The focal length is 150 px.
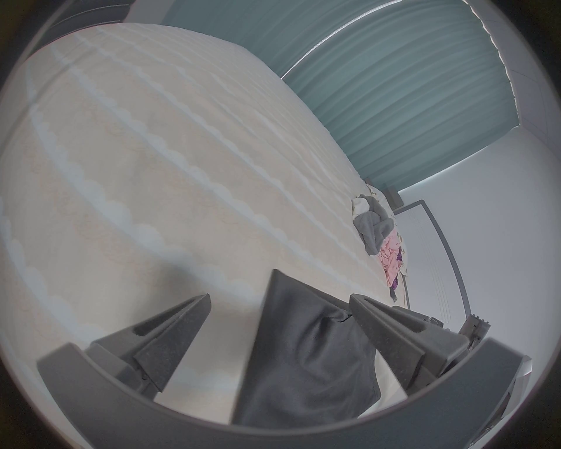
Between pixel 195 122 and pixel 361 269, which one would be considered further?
pixel 361 269

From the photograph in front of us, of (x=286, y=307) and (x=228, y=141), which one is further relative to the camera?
(x=228, y=141)

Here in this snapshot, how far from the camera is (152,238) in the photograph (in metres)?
0.09

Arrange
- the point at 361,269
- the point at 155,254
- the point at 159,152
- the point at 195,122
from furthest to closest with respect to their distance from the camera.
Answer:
the point at 361,269, the point at 195,122, the point at 159,152, the point at 155,254

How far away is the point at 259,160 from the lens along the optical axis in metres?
0.21

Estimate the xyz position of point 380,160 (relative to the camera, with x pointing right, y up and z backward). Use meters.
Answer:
(1.052, 0.663, -1.323)

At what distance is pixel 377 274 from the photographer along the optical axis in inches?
17.73

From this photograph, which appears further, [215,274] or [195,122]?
[195,122]

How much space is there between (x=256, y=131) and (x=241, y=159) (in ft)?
0.32

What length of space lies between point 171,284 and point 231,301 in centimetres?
5.0

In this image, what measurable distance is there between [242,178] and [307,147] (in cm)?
30.6

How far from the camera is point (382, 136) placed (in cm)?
114.3

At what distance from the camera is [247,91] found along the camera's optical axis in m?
0.29

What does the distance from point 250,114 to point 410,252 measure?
144.9cm

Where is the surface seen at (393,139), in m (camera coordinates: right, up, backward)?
(1.096, 0.815, -1.118)

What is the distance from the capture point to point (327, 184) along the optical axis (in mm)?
393

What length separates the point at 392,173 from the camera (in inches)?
54.21

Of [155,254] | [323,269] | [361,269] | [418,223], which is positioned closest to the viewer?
[155,254]

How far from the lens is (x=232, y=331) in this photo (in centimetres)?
10.2

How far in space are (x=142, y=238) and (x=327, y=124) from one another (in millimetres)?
1566

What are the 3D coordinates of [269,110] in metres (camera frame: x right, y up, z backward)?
(-0.026, 0.294, -0.333)

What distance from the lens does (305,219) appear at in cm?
24.1

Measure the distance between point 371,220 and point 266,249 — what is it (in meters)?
0.42
